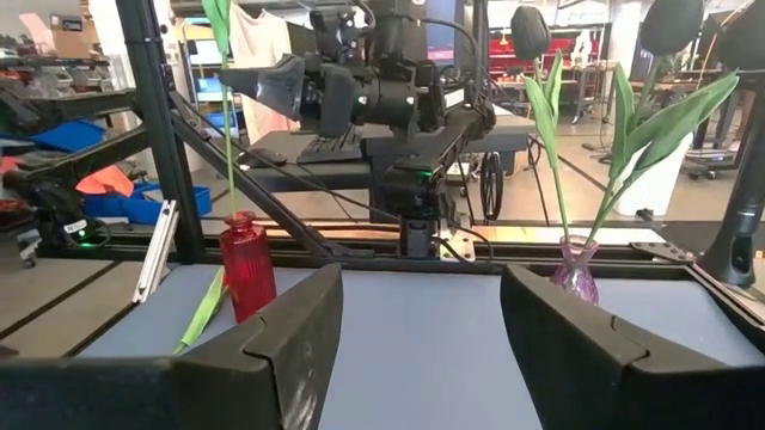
Determine whether the leaf at (625, 96) or the red vase at (251, 281) is closer to the gripper's fingertip. Reply in plain English.
Answer:
Closest is the leaf.
Which way should I jog the tool to line it up with the black tulip at (671, 28), left or right? Reply in plain English.
Answer:
I'm going with right.
Depth to the black tulip at (671, 28), please. A rough figure will do. Reply in plain English.
Answer:
About 25 centimetres from the camera.
